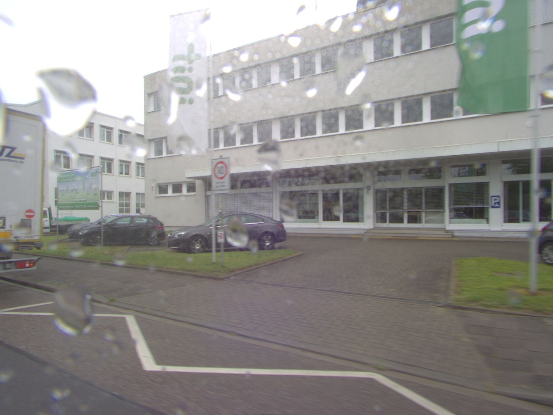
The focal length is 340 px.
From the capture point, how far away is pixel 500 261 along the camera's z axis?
389 inches

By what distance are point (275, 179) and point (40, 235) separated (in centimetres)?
1577

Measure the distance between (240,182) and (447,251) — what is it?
1467 centimetres

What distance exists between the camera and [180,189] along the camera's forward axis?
2729 centimetres

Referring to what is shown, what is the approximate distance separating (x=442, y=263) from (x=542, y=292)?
154 inches

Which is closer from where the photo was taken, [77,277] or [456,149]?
[77,277]

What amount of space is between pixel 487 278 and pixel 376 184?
13006 millimetres

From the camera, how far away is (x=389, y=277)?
25.9 feet

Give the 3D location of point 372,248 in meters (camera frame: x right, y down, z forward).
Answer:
(3.80, 1.57, 13.56)

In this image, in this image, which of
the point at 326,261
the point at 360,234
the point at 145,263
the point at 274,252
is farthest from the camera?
the point at 360,234

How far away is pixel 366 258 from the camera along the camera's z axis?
36.0 ft

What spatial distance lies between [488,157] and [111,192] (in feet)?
125

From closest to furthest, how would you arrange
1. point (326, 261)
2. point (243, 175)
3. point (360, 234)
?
1. point (326, 261)
2. point (360, 234)
3. point (243, 175)

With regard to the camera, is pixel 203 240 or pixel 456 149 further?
pixel 456 149

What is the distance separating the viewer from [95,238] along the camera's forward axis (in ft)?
51.4

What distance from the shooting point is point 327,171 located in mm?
20212

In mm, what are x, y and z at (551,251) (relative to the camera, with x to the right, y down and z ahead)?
(7224, 1127, 9174)

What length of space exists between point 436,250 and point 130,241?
13.6 m

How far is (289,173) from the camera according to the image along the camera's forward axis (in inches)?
846

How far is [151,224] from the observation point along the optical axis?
1666 cm

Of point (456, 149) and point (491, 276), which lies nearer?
point (491, 276)

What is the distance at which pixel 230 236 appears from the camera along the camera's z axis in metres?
12.8

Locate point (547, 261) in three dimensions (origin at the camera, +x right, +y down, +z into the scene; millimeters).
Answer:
(7179, 1386, 9230)
